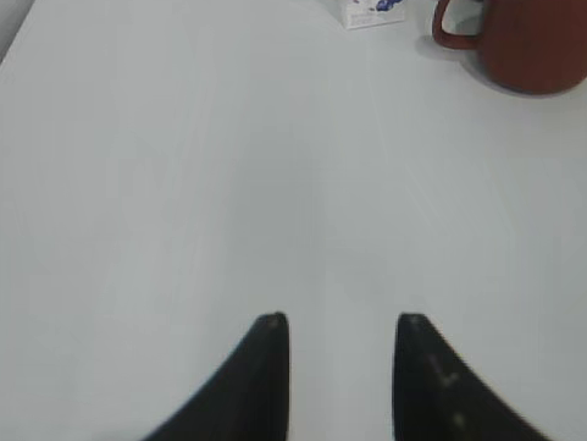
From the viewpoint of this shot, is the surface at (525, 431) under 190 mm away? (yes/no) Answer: yes
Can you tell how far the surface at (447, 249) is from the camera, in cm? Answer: 35.0 cm
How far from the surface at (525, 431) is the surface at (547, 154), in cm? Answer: 35.0 cm
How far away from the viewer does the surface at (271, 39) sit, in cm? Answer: 50.3 cm
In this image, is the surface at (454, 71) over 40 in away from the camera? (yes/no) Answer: no
